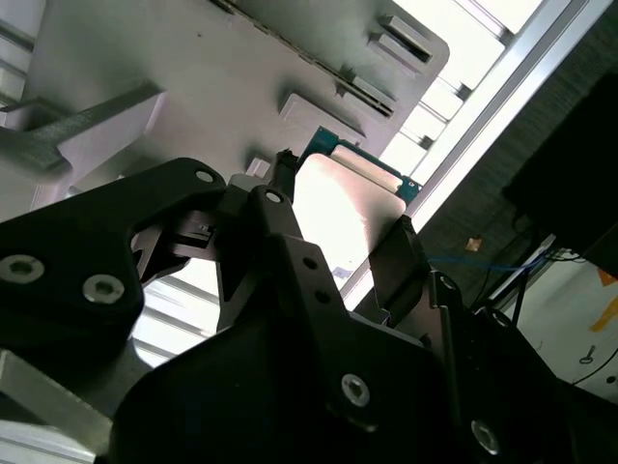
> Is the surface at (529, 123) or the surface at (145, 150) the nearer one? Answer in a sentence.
Out of the surface at (529, 123) and the surface at (145, 150), closest to the camera is the surface at (145, 150).
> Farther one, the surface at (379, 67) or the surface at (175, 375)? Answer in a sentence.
Between the surface at (379, 67) and the surface at (175, 375), the greater distance from the camera belongs to the surface at (379, 67).
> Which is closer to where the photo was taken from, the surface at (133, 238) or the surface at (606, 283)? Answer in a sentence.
The nearer to the camera, of the surface at (133, 238) and the surface at (606, 283), is the surface at (133, 238).
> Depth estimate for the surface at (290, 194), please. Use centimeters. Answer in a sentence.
The surface at (290, 194) has a depth from the camera of 12.9cm.
